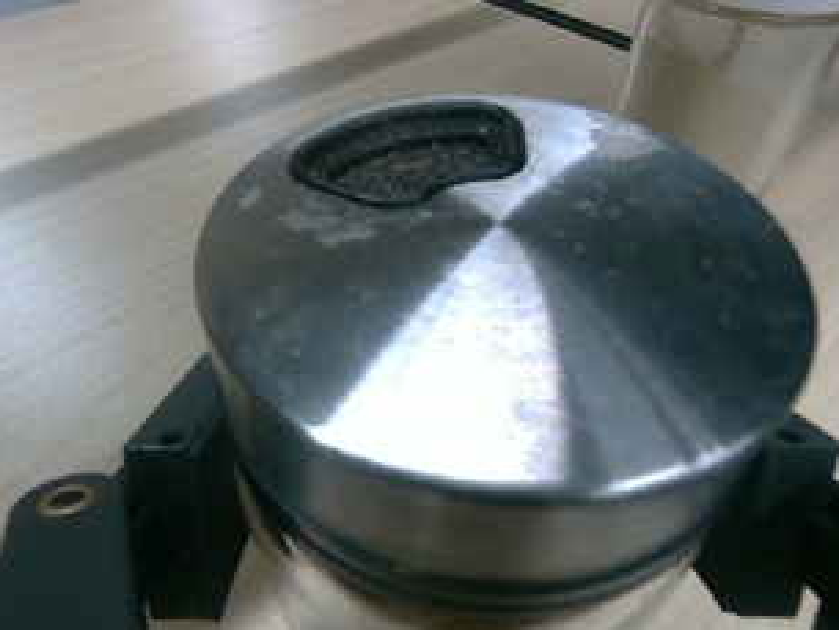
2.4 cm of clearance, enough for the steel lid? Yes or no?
no
